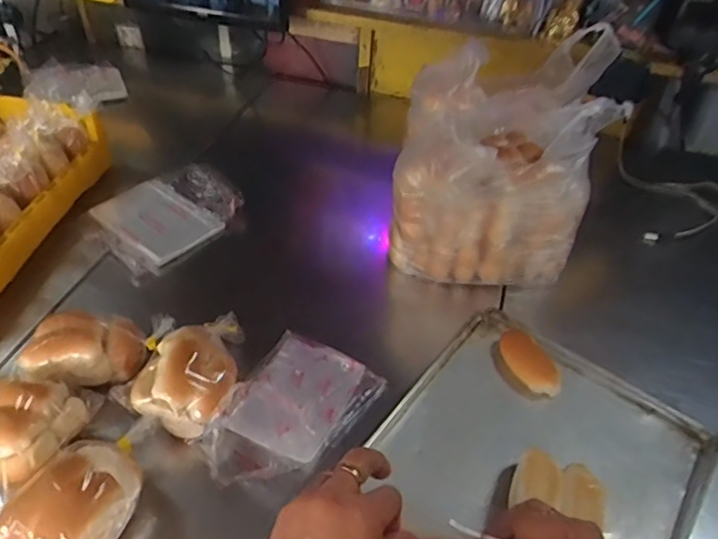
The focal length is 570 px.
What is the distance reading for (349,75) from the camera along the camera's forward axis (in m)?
1.399

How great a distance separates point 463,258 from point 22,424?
23.27 inches

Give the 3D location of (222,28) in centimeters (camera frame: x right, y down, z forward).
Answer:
(-32.8, -58.2, 137.0)

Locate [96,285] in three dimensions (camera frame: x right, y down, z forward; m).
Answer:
(-0.395, 0.023, 0.855)

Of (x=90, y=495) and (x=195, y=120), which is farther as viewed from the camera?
(x=195, y=120)

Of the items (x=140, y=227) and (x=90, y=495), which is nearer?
(x=90, y=495)

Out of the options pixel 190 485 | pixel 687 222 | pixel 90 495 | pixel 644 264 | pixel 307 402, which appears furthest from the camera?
pixel 687 222

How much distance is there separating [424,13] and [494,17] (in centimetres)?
15.8

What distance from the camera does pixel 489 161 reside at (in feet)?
2.434

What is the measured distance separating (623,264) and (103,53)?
1333 millimetres

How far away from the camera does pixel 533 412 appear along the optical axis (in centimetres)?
71.1

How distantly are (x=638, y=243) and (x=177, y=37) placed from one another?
1.105 metres

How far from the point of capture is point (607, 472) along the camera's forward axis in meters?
0.658

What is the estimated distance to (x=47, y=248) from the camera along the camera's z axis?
2.940 ft

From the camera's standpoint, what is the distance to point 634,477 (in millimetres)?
659

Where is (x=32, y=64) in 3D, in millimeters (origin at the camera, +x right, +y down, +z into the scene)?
(-820, -516, 1426)

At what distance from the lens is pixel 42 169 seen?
90.2cm

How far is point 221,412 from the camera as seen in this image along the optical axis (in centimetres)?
64.6

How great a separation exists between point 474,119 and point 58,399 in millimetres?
671

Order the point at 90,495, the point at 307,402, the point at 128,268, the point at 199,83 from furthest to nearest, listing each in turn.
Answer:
1. the point at 199,83
2. the point at 128,268
3. the point at 307,402
4. the point at 90,495

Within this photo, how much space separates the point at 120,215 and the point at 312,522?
28.93 inches

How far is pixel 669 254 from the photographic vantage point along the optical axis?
3.170 ft
